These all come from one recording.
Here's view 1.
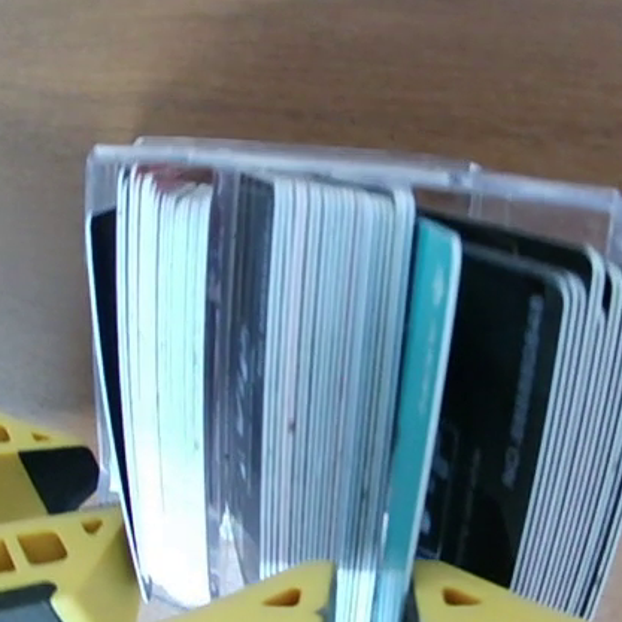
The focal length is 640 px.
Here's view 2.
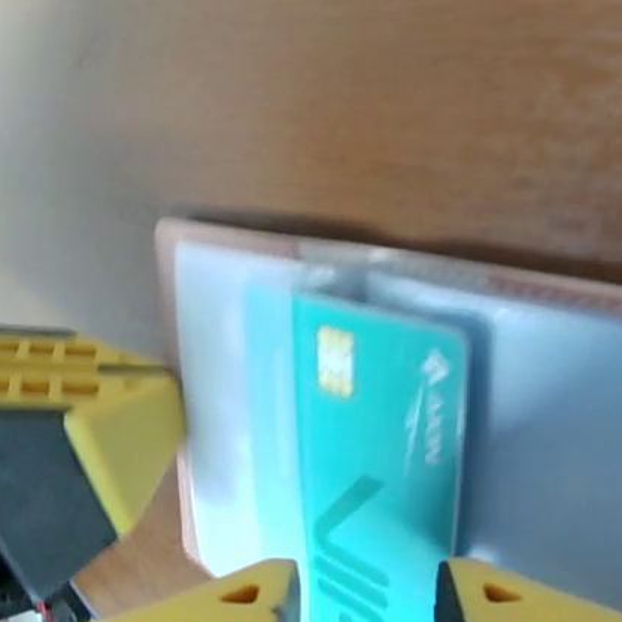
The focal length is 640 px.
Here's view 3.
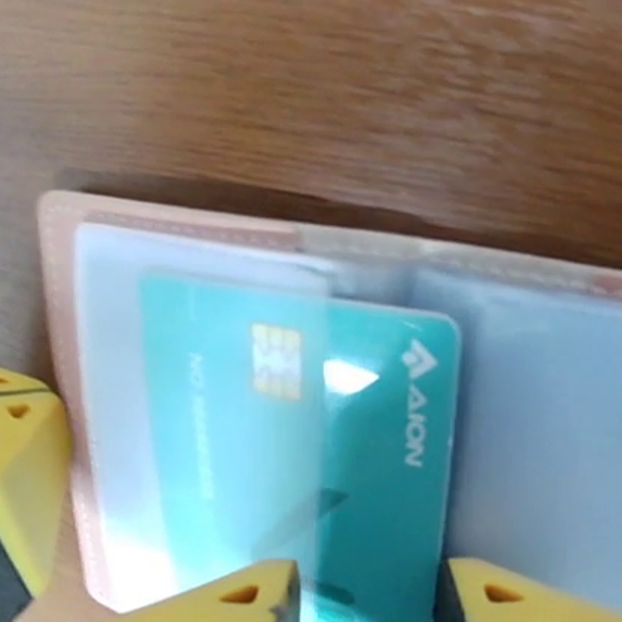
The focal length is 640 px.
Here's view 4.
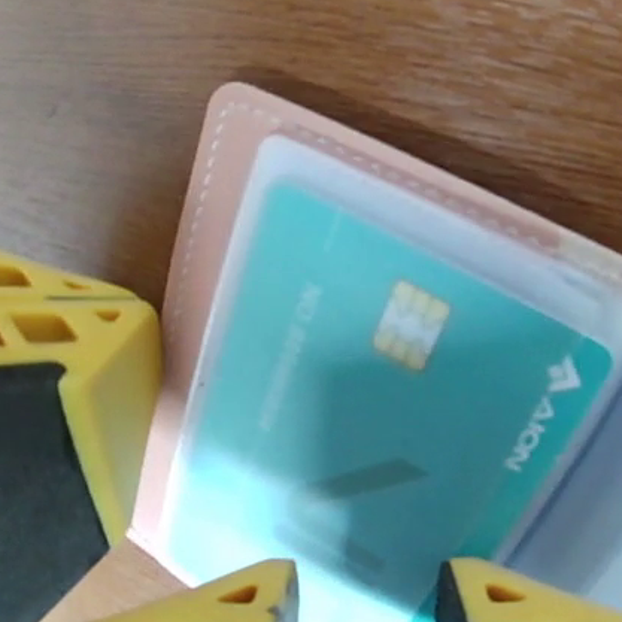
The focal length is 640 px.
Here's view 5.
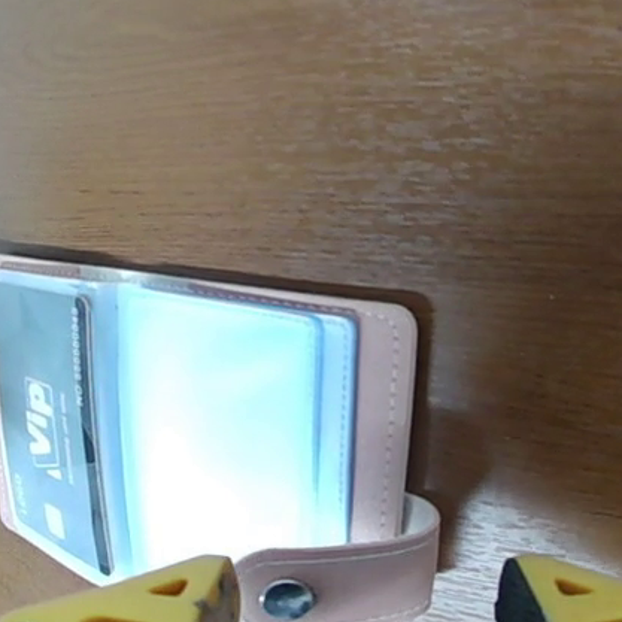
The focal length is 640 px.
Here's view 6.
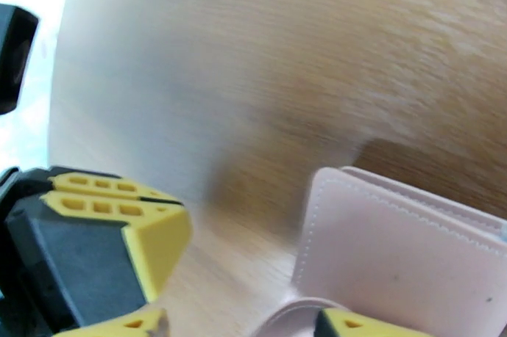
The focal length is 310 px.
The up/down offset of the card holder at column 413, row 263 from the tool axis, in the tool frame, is 2.3 cm up.
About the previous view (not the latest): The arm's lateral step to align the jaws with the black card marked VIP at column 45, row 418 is 11.0 cm left.
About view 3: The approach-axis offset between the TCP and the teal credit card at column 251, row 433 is 1.8 cm.
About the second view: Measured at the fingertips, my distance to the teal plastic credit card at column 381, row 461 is 2.7 cm.
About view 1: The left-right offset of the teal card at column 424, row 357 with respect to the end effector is 0.2 cm right.
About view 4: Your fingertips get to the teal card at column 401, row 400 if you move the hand 0.1 cm left, 2.1 cm up and 1.7 cm forward.
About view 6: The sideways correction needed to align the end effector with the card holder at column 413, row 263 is 4.3 cm right.
